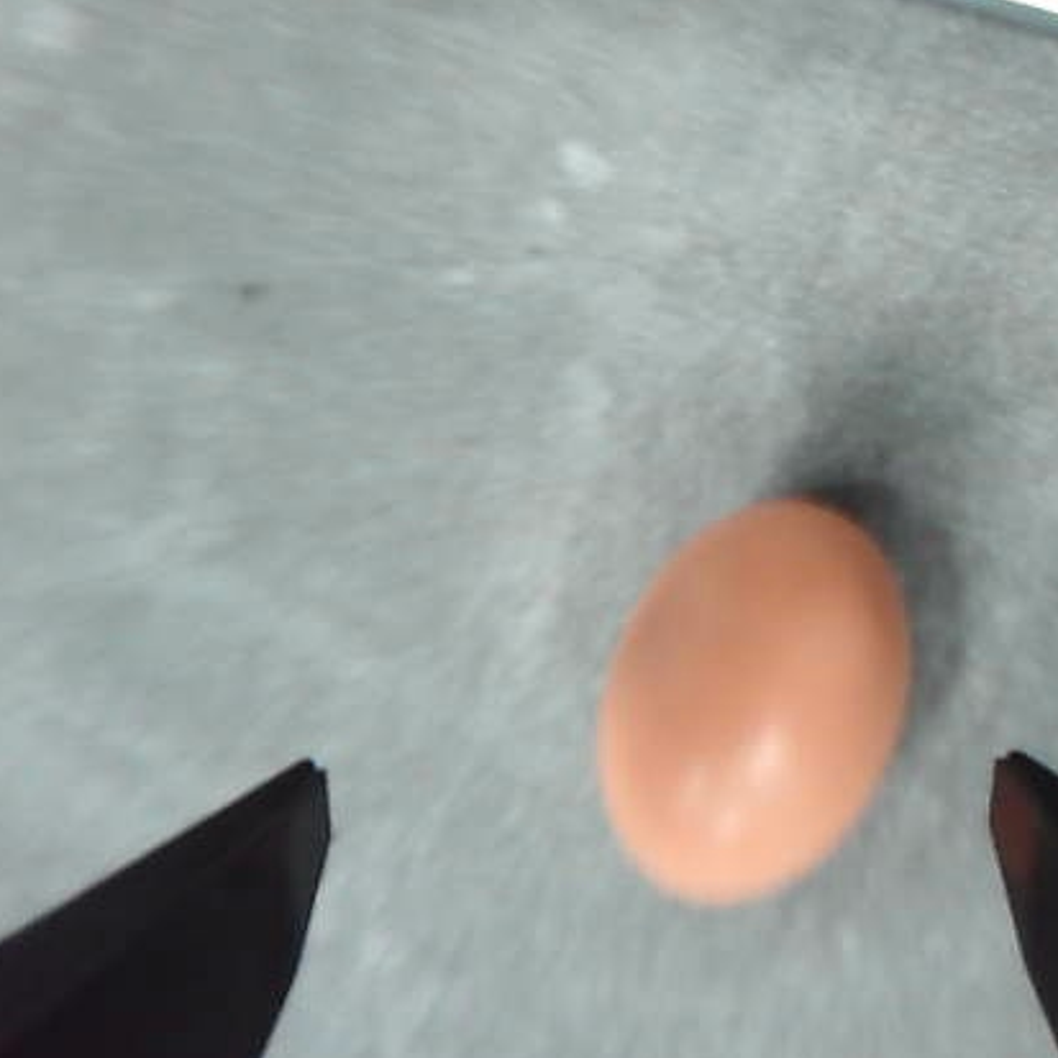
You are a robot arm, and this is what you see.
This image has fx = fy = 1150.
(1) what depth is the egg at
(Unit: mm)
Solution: ~157 mm.
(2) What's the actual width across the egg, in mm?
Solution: ~43 mm.
